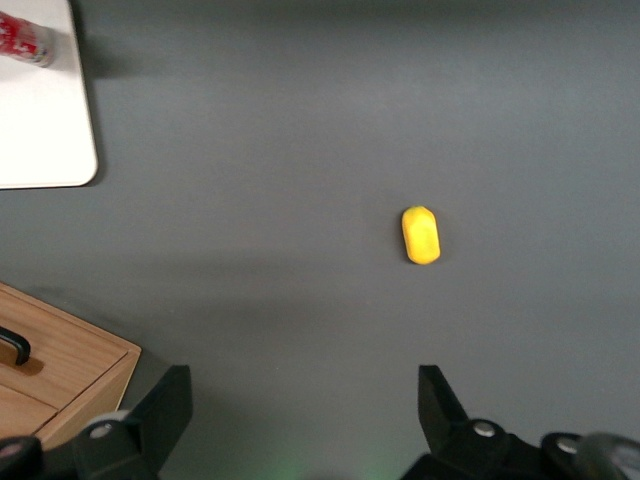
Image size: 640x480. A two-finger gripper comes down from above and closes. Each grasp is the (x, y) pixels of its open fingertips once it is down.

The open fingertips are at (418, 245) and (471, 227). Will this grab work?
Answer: No

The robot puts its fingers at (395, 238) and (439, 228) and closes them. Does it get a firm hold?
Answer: Yes

